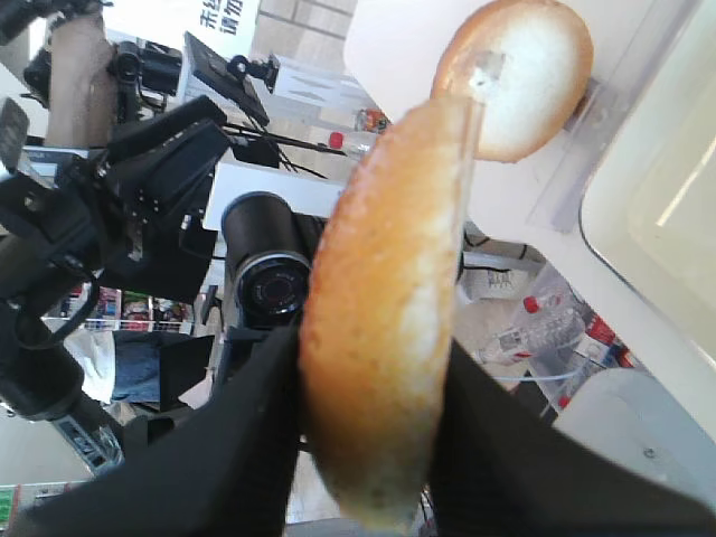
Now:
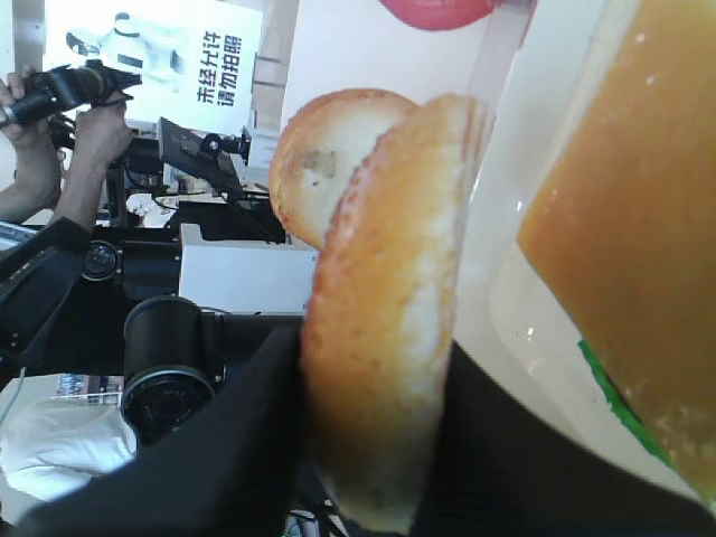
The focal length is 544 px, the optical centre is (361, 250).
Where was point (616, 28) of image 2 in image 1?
out of view
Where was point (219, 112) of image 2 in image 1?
[222, 39]
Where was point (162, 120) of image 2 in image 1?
[189, 35]
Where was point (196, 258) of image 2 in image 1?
[230, 178]
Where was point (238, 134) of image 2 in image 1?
[265, 60]
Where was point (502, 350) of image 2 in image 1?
[641, 252]
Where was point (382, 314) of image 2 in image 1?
moved
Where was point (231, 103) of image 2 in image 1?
[233, 31]
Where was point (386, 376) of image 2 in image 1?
moved
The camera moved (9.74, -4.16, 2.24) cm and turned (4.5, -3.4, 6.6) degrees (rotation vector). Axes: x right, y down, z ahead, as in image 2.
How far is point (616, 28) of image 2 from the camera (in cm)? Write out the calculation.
Match in image 1: out of view, so can't triangulate
Estimated depth ≈ 21.1 cm
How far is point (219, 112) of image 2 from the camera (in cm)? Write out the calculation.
Match in image 1: (222, 39)
Lens distortion: small
Corrected for the turn = (222, 39) rotated by (-4.5, 3.4, -6.6) degrees = (239, 104)
Shift in x = 239 - 219 = 20 px
Pixels from centre = 239 - 361 = -122 px
Depth = (focal length · move right - pixels from centre · move ahead) / shift = (544 · 9.74 - (-122) · 2.24) / 20 = (5298.56 - (-273.28)) / 20 = 5571.84 / 20 = 278.6 cm
